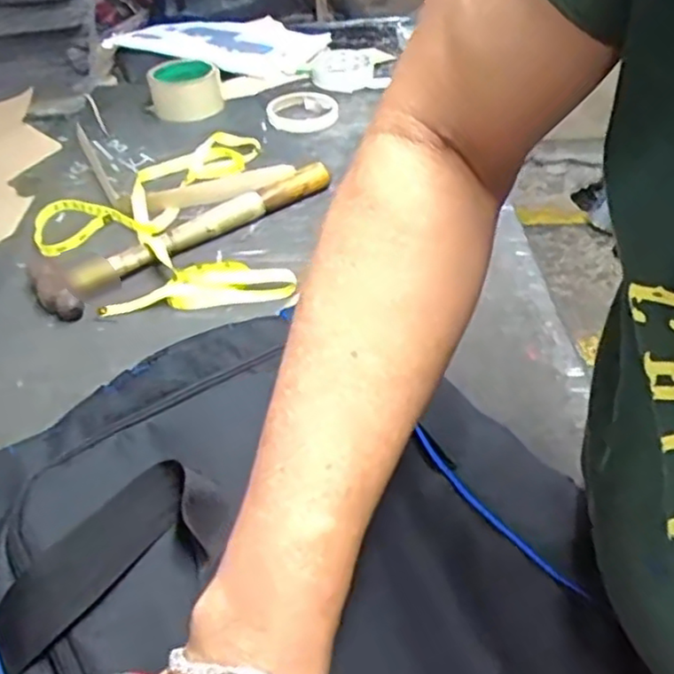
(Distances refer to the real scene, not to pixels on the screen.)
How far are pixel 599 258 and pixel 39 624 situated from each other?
2.097 m

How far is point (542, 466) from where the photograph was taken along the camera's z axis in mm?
423

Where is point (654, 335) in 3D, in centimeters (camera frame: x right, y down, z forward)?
(12.4, -0.1, 26.1)

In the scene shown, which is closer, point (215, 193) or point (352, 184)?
point (352, 184)

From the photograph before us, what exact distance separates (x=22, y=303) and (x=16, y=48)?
1.770 ft

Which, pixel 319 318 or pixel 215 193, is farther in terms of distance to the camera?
pixel 215 193

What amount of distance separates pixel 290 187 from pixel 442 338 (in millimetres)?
441

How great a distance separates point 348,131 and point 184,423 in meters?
0.487

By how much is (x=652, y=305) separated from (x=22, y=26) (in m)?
0.987

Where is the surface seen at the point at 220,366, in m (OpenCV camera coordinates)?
(-0.088, 0.022, 0.505)

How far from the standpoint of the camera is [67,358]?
549 millimetres

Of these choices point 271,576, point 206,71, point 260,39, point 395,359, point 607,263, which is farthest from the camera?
point 607,263

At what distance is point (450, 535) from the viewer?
1.300 feet

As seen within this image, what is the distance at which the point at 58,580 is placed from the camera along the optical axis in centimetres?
37.0

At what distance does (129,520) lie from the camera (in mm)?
398

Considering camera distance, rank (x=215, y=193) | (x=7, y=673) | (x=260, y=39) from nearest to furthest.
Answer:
(x=7, y=673), (x=215, y=193), (x=260, y=39)

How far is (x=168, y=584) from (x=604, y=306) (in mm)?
1840

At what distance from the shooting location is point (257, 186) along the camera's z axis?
0.697 metres

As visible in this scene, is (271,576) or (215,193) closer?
(271,576)

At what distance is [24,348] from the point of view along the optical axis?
55.3 cm

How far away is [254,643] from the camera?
0.248 meters

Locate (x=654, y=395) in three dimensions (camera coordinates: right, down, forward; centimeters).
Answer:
(12.2, 2.3, 25.7)

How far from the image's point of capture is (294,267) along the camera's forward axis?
0.616 meters
